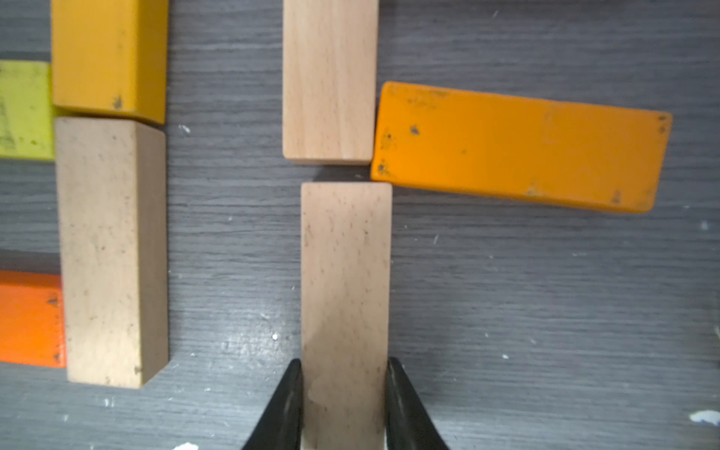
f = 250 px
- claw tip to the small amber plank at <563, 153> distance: 0.099 m
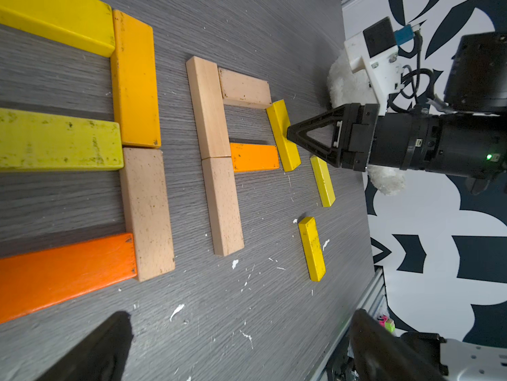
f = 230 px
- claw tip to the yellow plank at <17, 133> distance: 0.143 m
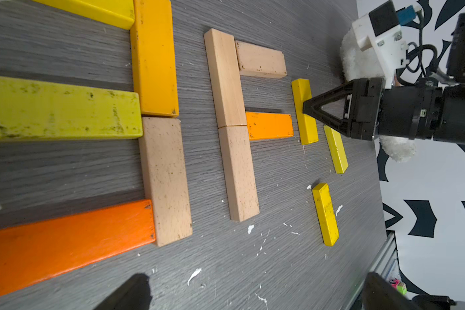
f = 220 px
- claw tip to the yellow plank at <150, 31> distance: 0.178 m
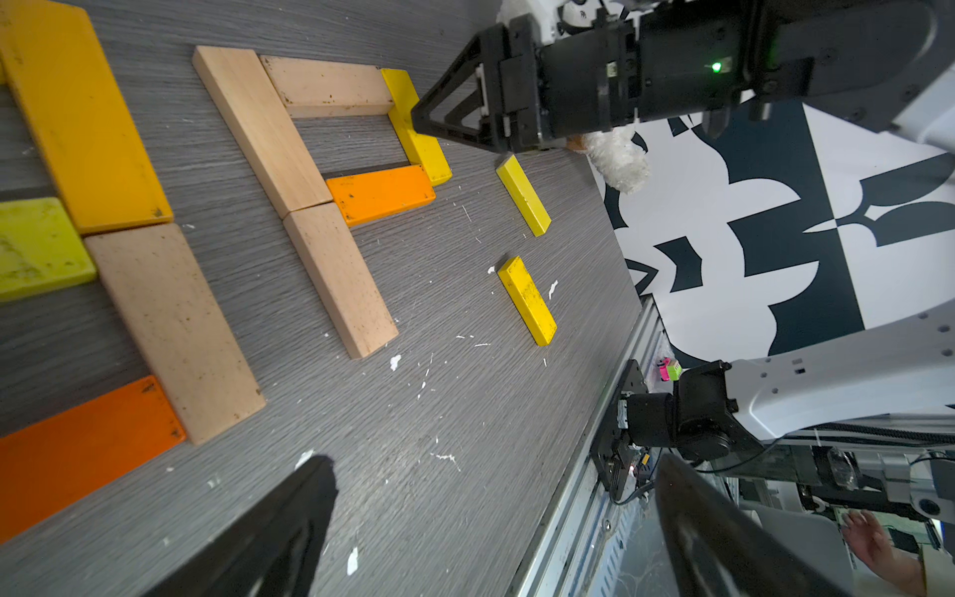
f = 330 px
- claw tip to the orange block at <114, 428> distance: 0.142 m
